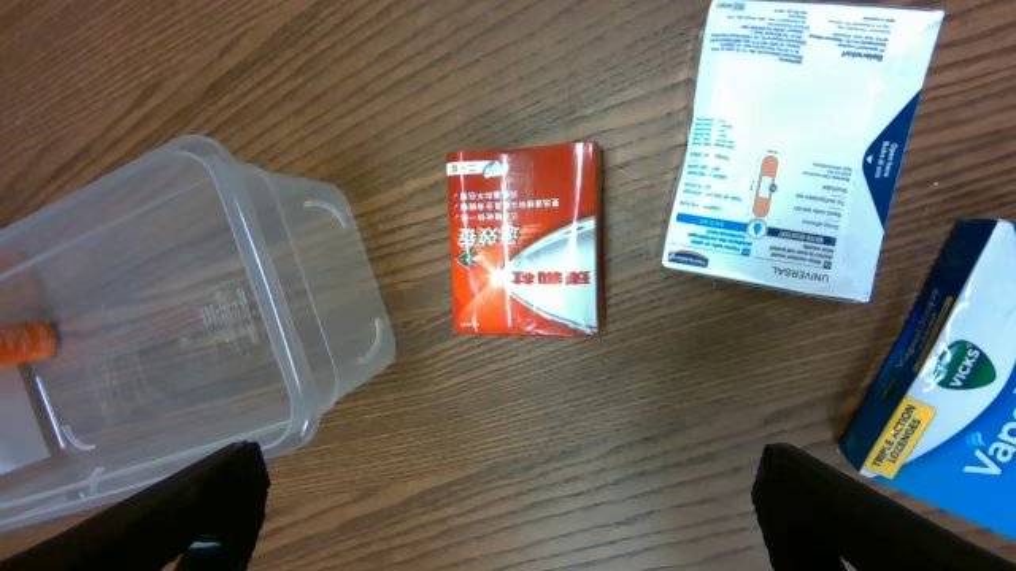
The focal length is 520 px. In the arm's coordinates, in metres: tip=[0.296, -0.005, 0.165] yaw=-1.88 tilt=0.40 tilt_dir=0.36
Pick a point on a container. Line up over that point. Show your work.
Container: pixel (192, 268)
Going straight down, the gripper lands at: (586, 323)
Offset right in the picture ~ -0.257 m
Offset up in the picture ~ 0.015 m
Picture right, in the arm's axes = (cos(yaw), sin(yaw)) = (cos(-1.88), sin(-1.88)) = (-0.304, -0.953)
Picture up, in the arm's axes = (-sin(yaw), cos(yaw)) = (0.953, -0.304)
Move = offset right * picture right + offset up * picture up = -0.257 * (-0.304, -0.953) + 0.015 * (0.953, -0.304) = (0.092, 0.240) m
Target = tip + move = (0.296, -0.005) + (0.092, 0.240) = (0.388, 0.235) m
Distance to move = sqrt(0.092**2 + 0.240**2) = 0.257 m
Already lined up (within 0.02 m)? 0.257 >= 0.02, so no
